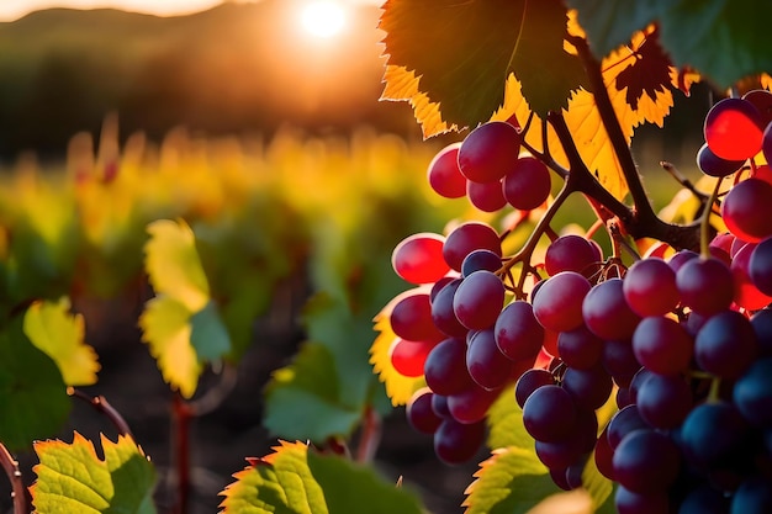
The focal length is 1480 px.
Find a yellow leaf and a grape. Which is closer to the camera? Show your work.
Yellow leaf: pixel (172, 343), depth: about 96.0 cm
Grape: pixel (725, 344), depth: about 44.4 cm
Compare the depths: 44.4 < 96.0
Closer to the camera: grape
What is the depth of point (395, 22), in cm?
50.1
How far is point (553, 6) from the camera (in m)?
0.495
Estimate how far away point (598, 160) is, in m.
0.560
